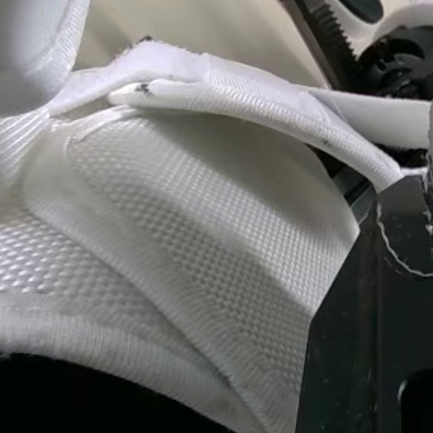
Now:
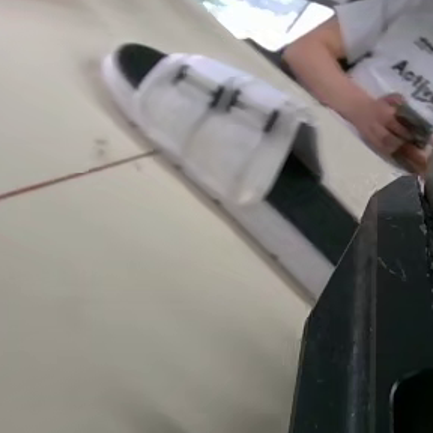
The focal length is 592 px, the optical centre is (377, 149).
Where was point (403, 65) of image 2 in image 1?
out of view
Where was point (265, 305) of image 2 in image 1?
out of view
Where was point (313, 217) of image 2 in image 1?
out of view
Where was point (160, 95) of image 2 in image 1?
out of view
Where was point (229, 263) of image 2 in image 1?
out of view
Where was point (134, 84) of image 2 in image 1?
out of view
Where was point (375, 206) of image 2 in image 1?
on the gripper
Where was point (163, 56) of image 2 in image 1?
out of view
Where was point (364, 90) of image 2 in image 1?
out of view
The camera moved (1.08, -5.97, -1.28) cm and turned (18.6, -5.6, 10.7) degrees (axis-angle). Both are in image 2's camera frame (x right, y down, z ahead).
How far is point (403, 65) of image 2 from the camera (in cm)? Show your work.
Match in image 1: out of view, so can't triangulate
Depth by eye ≈ 111.0 cm
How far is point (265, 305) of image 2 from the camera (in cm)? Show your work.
Match in image 1: out of view, so can't triangulate
Depth by eye ≈ 32.0 cm
